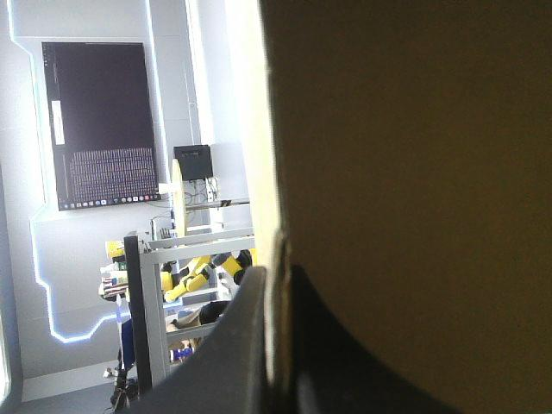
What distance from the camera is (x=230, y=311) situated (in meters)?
0.091

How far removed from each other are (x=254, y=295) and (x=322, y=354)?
0.026 meters

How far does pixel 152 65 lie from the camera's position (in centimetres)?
454.3

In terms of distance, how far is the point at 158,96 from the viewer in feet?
15.035

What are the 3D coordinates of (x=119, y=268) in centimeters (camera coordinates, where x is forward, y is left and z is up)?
(256.2, 91.4, -49.6)

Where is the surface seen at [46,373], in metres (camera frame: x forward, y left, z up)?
(4.410, 2.315, -1.920)

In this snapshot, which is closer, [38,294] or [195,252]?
[195,252]

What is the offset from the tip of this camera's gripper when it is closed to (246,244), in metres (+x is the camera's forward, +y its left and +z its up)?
(1.659, 0.111, -0.214)

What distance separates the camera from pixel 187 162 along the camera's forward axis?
15.006ft

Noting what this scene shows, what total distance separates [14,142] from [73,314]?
1825 mm

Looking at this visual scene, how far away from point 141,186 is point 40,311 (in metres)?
1.588

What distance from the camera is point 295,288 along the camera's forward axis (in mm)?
100

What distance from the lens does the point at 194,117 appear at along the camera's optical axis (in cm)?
471.7

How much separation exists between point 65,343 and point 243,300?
5.103 meters

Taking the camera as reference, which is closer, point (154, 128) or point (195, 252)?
point (195, 252)

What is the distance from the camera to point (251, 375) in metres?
0.068

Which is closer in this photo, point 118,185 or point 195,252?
point 195,252

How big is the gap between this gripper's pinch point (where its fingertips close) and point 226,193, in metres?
4.326

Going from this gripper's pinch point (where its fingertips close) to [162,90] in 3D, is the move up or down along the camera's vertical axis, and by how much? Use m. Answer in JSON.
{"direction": "up", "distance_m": 1.050}

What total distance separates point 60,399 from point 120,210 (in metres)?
1.972

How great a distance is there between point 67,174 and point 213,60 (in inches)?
73.32

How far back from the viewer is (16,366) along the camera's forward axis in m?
4.270

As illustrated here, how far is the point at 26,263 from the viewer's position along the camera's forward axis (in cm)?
427.5

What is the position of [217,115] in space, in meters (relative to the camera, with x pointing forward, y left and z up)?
(4.377, 0.562, 0.727)

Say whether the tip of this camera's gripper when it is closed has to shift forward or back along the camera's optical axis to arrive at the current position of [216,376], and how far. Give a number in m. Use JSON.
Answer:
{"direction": "back", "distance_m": 0.052}
